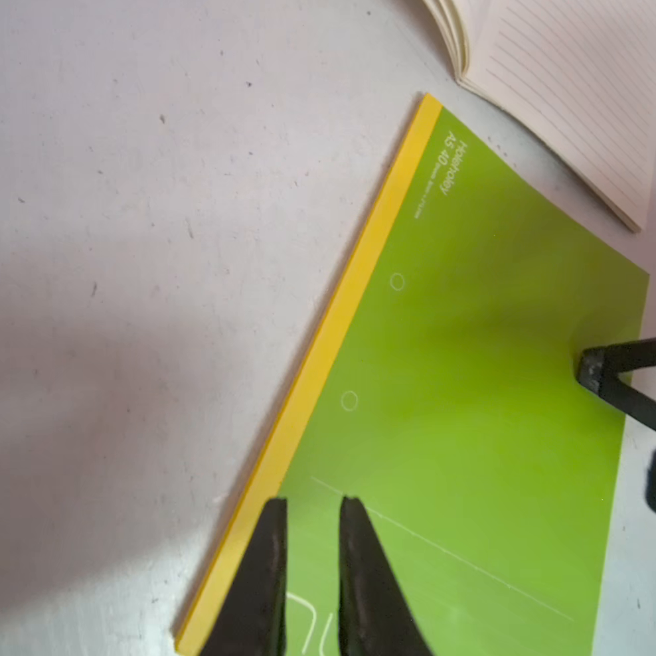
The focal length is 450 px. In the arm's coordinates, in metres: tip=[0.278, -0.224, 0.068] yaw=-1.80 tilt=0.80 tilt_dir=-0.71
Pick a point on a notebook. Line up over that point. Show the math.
Notebook: at (437, 418)
Going straight down, the gripper lands at: (237, 477)
Gap right in the picture: about 0.081 m
Gap up in the picture: about 0.014 m
Picture right, in the arm's axes = (cos(yaw), sin(yaw)) = (cos(-1.80), sin(-1.80)) = (-0.227, -0.974)
Picture up, in the arm's axes = (-sin(yaw), cos(yaw)) = (0.974, -0.227)
Move = gap right * picture right + gap up * picture up = 0.081 * (-0.227, -0.974) + 0.014 * (0.974, -0.227) = (-0.005, -0.082) m
Target = tip + move = (0.278, -0.224) + (-0.005, -0.082) = (0.273, -0.306) m
Distance to move = sqrt((-0.005)^2 + (-0.082)^2) = 0.082 m
Already lined up (within 0.02 m)? 0.082 >= 0.02, so no
